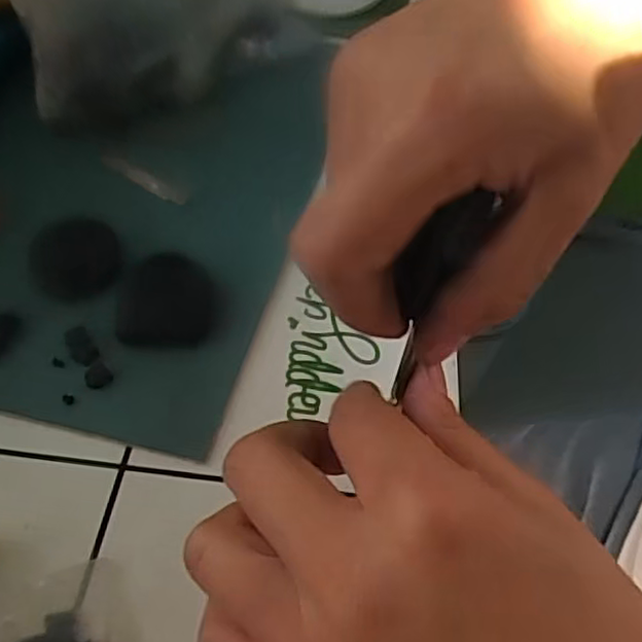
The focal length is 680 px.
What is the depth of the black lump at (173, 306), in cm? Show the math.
Edges: (116, 307), (220, 307)
Actual size ≈ 3.7 cm
Apparent size = 220 - 116 = 104 px
Distance = focal length × actual size / apparent size = 680 × 3.7 / 104 = 24.2 cm
